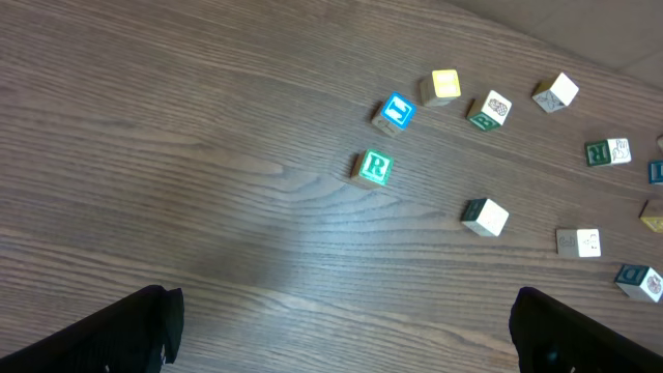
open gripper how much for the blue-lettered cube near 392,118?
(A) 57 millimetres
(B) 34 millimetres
B
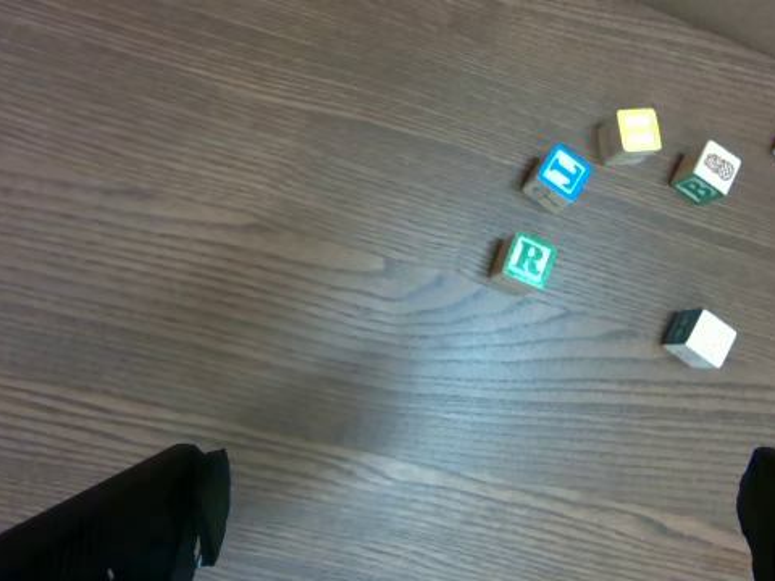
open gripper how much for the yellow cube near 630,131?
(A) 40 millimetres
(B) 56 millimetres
A
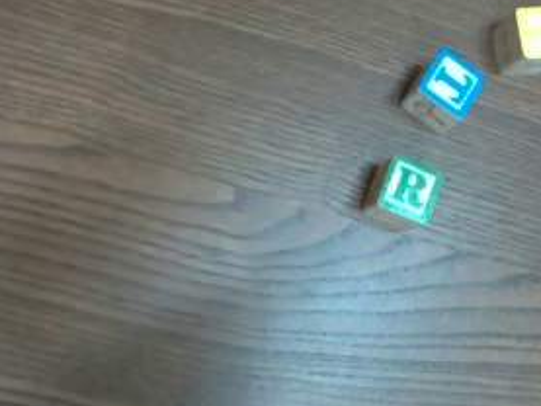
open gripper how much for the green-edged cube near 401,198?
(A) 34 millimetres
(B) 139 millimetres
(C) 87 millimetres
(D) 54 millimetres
A
